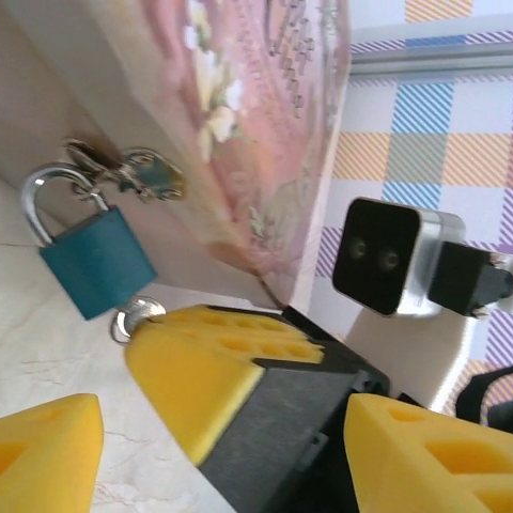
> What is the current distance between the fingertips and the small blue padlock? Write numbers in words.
Five centimetres
